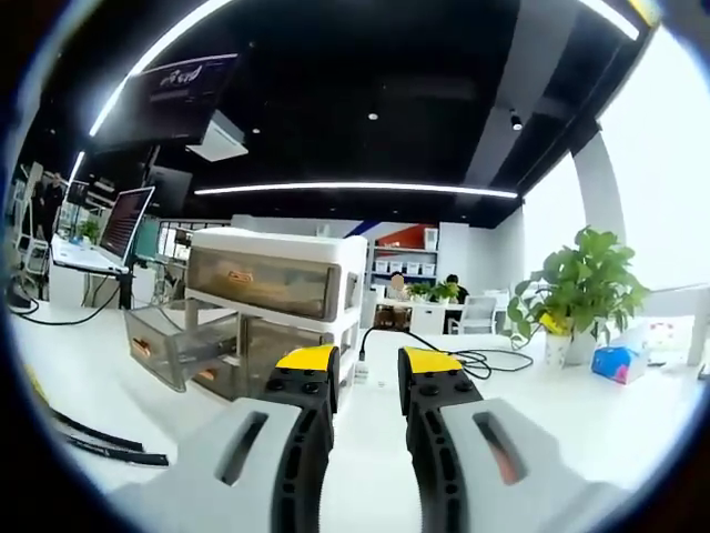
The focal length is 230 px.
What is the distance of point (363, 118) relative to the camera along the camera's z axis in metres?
2.58

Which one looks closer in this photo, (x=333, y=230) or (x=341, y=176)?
(x=341, y=176)

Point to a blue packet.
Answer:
[616,363]

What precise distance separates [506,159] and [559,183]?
87.1cm

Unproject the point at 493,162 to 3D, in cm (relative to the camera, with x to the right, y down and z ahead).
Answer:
(186.9, -124.8, 288.8)

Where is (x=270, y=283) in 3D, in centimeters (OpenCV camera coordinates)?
(-10.1, 3.8, 23.4)

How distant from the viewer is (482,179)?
343.8 cm

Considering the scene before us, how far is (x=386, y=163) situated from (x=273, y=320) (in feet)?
12.09

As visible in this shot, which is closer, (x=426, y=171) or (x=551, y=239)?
(x=551, y=239)

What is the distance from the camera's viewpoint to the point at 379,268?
17.313ft

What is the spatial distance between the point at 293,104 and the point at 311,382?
9.969 ft

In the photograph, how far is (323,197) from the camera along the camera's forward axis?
16.274 feet

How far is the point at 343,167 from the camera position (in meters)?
3.78

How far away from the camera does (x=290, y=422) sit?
0.05 m

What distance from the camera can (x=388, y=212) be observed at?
545.6 centimetres

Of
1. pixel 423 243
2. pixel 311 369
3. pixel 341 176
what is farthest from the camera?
pixel 423 243

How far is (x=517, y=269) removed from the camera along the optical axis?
358.3 centimetres

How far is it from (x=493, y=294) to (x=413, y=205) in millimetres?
2867
